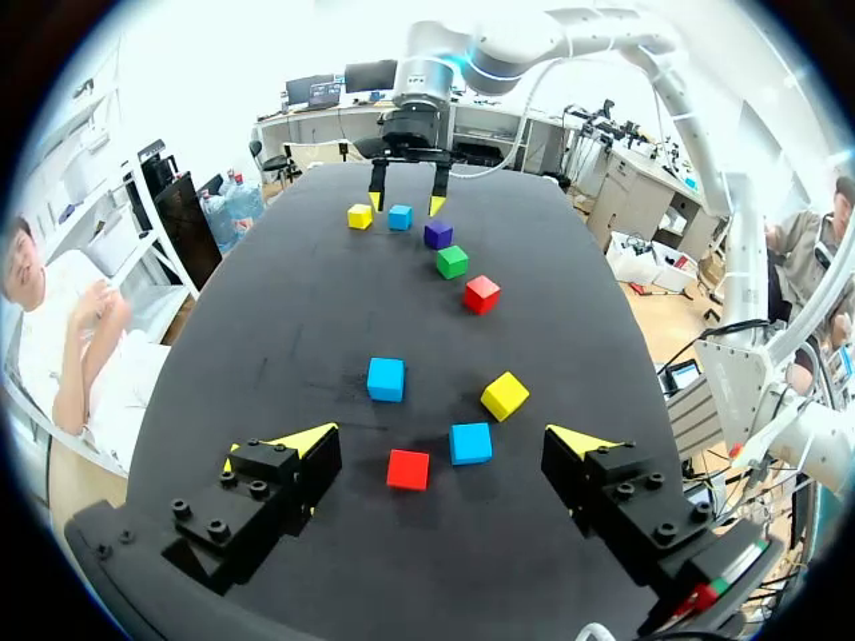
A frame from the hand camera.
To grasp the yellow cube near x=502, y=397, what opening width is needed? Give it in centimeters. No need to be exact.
4
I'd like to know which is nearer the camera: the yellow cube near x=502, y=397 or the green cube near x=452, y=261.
yellow cube
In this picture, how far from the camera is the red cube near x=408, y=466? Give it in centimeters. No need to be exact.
20
